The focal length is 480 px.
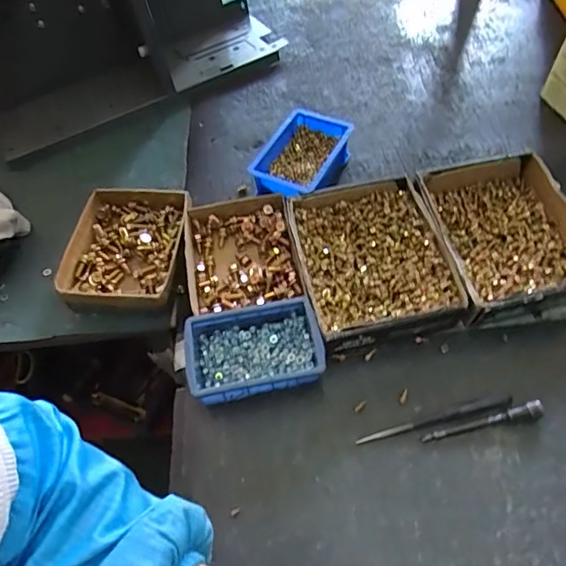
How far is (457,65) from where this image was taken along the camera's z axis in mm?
859

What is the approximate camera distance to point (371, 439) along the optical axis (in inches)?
20.05

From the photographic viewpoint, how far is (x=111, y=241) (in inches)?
25.92

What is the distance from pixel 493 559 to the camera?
1.475 feet

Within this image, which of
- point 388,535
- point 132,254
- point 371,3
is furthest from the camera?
point 371,3

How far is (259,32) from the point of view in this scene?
0.925 meters

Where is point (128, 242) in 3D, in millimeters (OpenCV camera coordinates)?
(-209, -55, 645)

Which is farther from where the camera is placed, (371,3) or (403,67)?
(371,3)

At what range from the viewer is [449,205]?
0.652 meters

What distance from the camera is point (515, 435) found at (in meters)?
0.506

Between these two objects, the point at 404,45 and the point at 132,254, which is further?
the point at 404,45

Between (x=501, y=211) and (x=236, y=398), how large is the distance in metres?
0.429

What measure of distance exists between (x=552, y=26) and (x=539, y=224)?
0.535 metres

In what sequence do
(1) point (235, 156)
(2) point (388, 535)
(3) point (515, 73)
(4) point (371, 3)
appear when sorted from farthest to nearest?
1. (4) point (371, 3)
2. (3) point (515, 73)
3. (1) point (235, 156)
4. (2) point (388, 535)

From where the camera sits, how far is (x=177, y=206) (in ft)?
2.205

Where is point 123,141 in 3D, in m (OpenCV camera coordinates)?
(-0.263, -0.233, 0.785)

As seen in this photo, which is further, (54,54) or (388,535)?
(54,54)

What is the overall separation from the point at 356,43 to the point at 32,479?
0.898 m

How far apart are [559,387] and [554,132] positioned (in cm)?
44.1

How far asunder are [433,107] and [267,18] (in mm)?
441

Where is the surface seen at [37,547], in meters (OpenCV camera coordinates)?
(-0.152, 0.163, 0.294)

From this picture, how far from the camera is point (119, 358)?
1085 millimetres

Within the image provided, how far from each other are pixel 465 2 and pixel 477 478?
93.3cm
